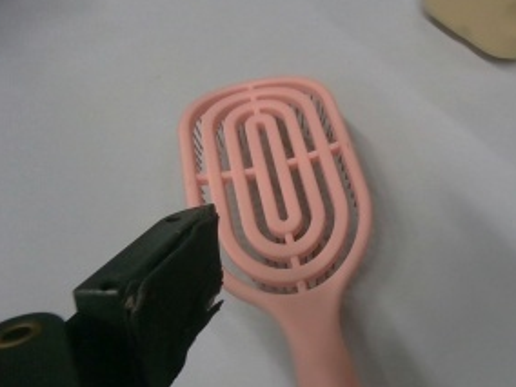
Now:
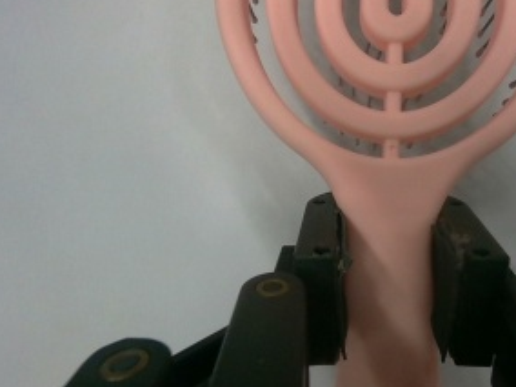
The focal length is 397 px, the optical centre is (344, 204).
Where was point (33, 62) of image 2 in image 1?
[74, 243]
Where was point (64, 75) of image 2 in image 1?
[94, 248]
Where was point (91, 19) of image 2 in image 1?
[114, 211]
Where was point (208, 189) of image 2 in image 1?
hidden
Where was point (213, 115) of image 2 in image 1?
hidden
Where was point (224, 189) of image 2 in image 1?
hidden
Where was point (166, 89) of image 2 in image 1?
hidden
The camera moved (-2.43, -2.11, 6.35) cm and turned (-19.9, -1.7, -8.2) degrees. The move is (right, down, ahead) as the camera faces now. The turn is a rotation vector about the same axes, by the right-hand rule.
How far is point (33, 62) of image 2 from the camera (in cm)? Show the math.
In image 1: (74, 243)
Lens distortion: small
With the camera's turn undone = (74, 243) rotated by (19.9, 1.7, 8.2) degrees = (87, 64)
Shift in x = 87 - 33 = 54 px
Pixels from centre = 87 - 344 = -257 px
Depth = (focal length * move right - pixels from centre * move ahead) / shift = (397 * (-2.43) - (-257) * 6.35) / 54 = (-964.71 - (-1631.95)) / 54 = 667.24 / 54 = 12.4 cm
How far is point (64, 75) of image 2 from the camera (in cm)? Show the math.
In image 1: (94, 248)
Lens distortion: small
With the camera's turn undone = (94, 248) rotated by (19.9, 1.7, 8.2) degrees = (107, 72)
Shift in x = 107 - 64 = 43 px
Pixels from centre = 107 - 344 = -237 px
Depth = (focal length * move right - pixels from centre * move ahead) / shift = (397 * (-2.43) - (-237) * 6.35) / 43 = (-964.71 - (-1504.95)) / 43 = 540.24 / 43 = 12.6 cm
